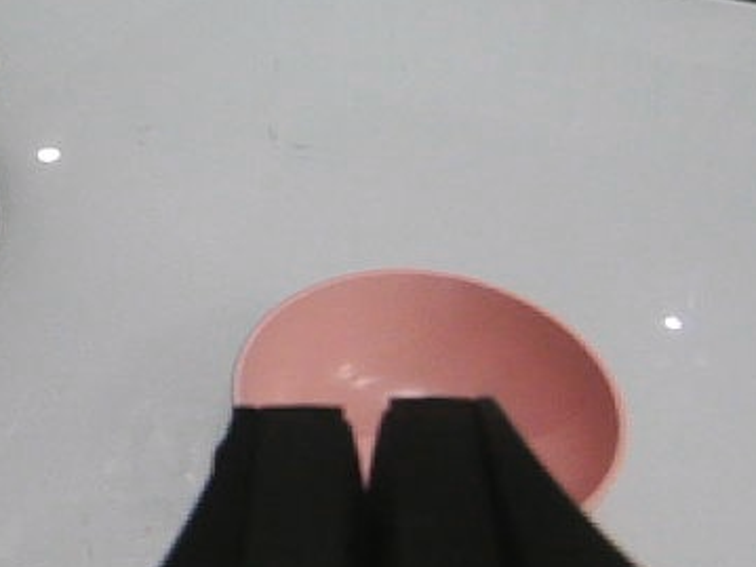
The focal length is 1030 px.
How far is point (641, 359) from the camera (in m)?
0.46
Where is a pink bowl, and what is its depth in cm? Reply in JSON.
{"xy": [359, 340], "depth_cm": 40.7}
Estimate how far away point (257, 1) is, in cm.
77.5
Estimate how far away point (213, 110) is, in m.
0.63
